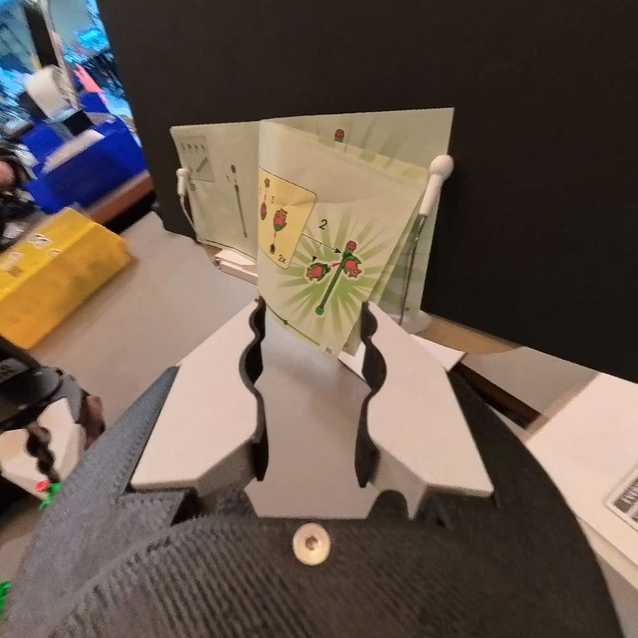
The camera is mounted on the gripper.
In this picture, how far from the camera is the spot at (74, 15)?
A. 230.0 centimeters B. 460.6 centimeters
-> B.
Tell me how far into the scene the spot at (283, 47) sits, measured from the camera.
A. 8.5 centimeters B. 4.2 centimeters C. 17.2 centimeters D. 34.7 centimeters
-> C.
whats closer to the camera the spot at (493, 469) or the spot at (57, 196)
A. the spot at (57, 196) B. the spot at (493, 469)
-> B.
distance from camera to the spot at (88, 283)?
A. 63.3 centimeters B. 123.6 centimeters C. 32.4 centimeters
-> A.
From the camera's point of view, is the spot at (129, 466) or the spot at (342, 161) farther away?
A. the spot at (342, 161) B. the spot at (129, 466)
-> A.
